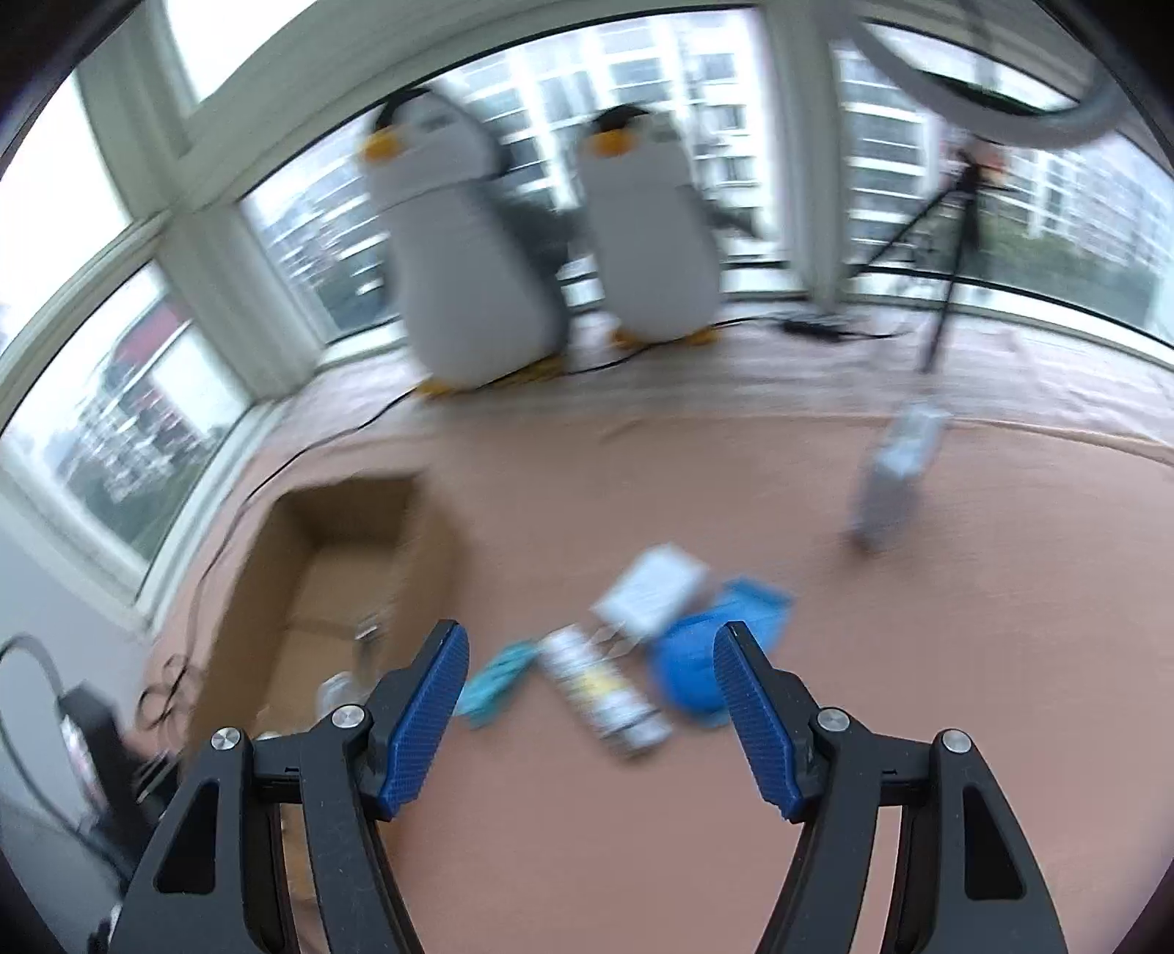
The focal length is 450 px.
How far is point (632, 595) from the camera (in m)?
0.234
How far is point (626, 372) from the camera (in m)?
0.382
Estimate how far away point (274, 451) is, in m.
0.486
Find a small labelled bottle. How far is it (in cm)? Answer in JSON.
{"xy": [604, 696], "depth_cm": 21.7}
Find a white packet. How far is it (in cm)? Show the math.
Location: (650, 587)
Edge pixels: (626, 568), (680, 617)
Size in pixels = √((680 - 626)² + (617 - 568)²) = 73 px
Actual size ≈ 3.9 cm
Depth = focal length × actual size / size in pixels = 450 × 3.9 / 73 = 24.0 cm
